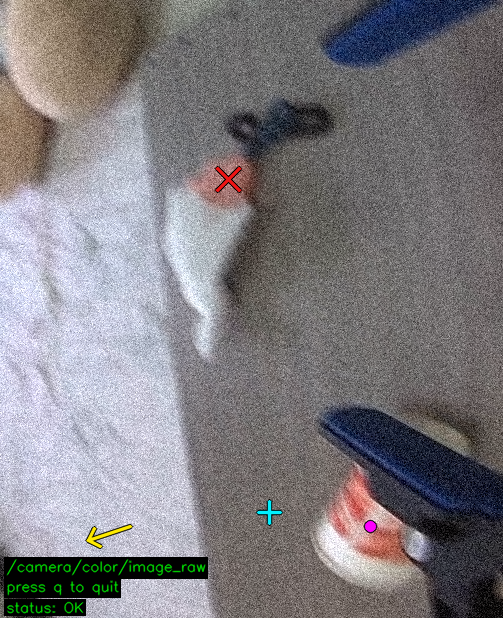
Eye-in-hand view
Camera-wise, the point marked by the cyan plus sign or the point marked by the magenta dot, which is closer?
the point marked by the magenta dot
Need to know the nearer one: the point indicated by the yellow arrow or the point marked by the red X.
the point marked by the red X
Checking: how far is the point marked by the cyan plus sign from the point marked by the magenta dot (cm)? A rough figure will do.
14cm
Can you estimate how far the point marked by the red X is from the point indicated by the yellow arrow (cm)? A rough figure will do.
77cm
